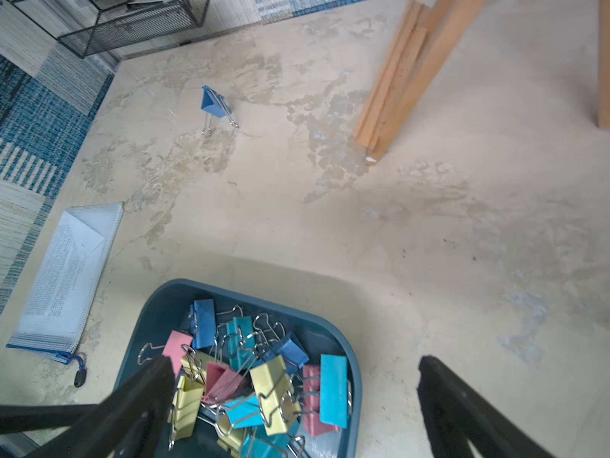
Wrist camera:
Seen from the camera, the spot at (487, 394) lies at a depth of 23 cm.
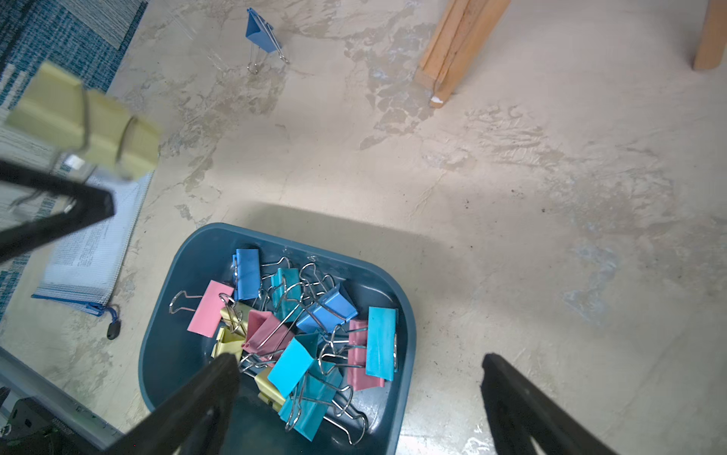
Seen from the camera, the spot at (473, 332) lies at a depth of 22 cm.
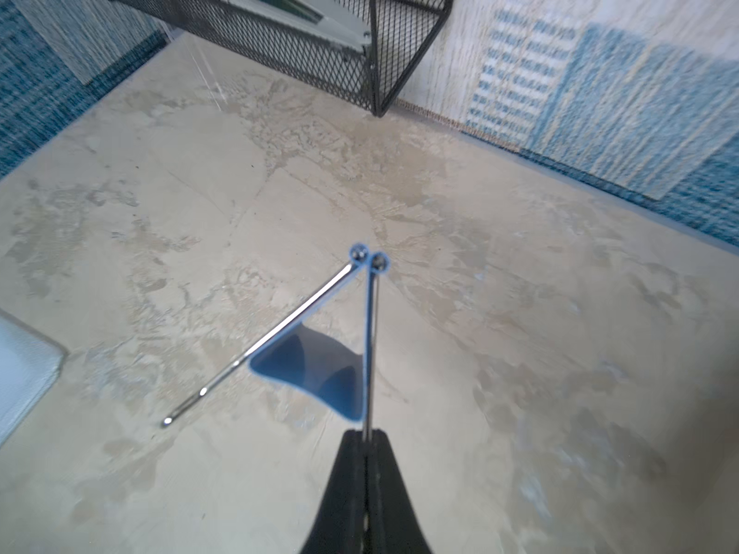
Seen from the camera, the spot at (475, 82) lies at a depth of 31 cm.
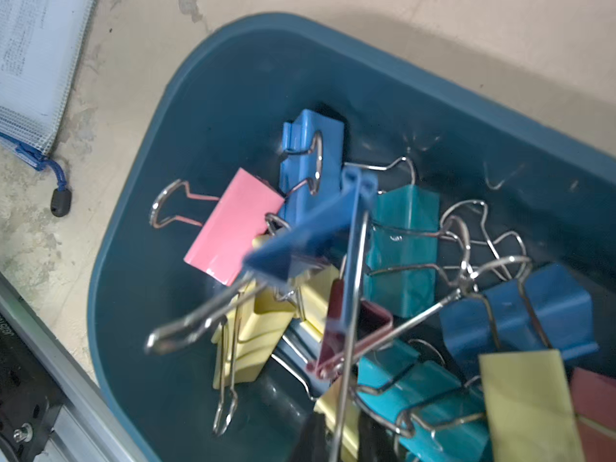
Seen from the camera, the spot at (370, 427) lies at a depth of 8 cm.
